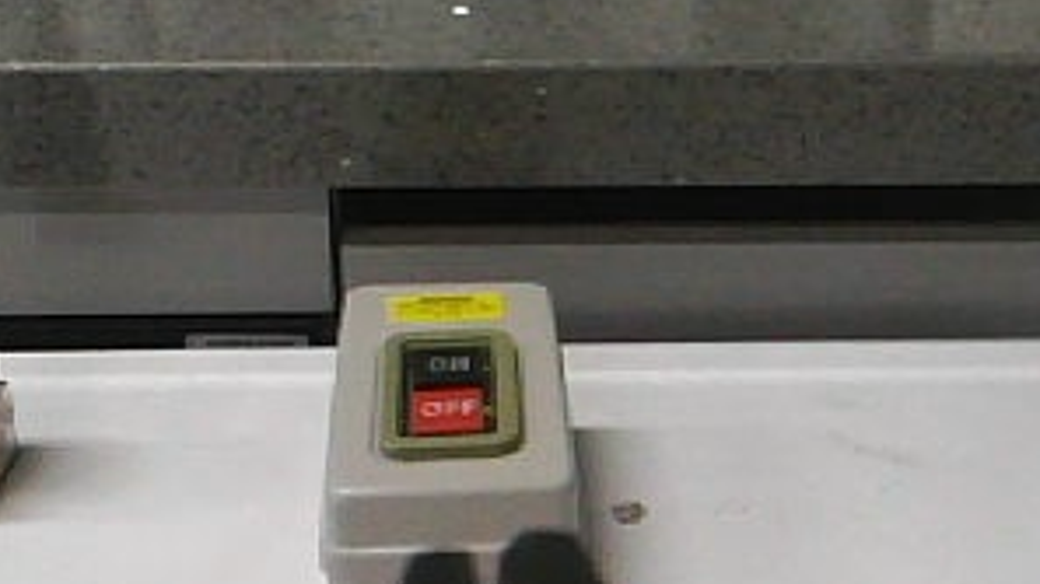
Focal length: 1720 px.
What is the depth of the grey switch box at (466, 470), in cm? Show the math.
Real size ~ 5.7 cm
Opposite edges: (326, 477), (575, 465)
Size in the image = sqrt((575 - 326)**2 + (477 - 465)**2) = 249 px
Distance = focal length * real size / size in the image = 1720 * 5.7 / 249 = 39.4 cm
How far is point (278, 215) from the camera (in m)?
0.54
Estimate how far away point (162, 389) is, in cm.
52.7
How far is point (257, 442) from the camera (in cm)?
50.0
